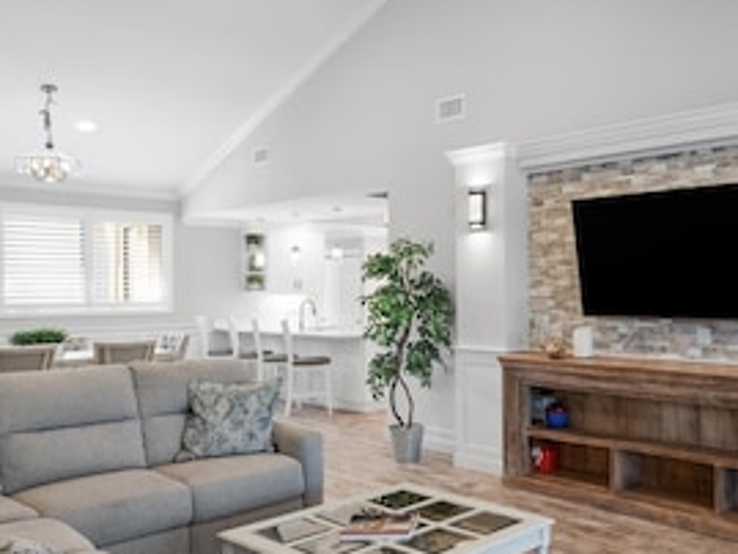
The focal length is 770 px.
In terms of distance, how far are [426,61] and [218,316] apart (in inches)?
215

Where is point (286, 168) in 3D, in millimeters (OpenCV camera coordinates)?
(-752, -1104, 8296)

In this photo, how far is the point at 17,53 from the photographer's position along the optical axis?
7056 mm

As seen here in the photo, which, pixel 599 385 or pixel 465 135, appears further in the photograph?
pixel 465 135

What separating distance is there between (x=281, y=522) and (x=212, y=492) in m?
0.72

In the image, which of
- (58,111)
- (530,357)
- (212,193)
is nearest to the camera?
(530,357)

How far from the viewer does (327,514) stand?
3.42 metres

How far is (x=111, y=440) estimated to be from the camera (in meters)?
4.28

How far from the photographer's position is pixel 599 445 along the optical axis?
188 inches

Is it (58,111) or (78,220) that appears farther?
(78,220)

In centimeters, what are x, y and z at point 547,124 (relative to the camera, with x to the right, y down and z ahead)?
(129, -109, 540)

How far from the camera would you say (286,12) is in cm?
675

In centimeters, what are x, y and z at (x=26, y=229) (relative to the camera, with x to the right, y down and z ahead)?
(-363, -53, 965)

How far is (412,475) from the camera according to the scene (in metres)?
5.66

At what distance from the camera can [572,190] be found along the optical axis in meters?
5.35

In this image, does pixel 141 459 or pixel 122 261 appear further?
pixel 122 261

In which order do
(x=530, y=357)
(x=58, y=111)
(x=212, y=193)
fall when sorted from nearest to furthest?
1. (x=530, y=357)
2. (x=58, y=111)
3. (x=212, y=193)

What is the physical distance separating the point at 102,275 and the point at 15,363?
365 cm

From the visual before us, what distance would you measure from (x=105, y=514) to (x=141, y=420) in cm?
80

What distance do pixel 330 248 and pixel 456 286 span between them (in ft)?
13.5

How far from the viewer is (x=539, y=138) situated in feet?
17.6

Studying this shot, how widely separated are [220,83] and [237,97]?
1.11 feet

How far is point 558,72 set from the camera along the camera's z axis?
17.4 ft
